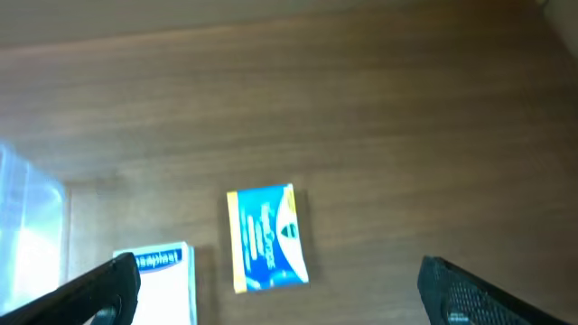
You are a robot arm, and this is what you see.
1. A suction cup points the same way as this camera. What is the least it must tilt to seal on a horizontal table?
22 deg
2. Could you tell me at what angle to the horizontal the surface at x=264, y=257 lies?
4 deg
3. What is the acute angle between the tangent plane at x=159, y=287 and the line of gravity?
88 deg
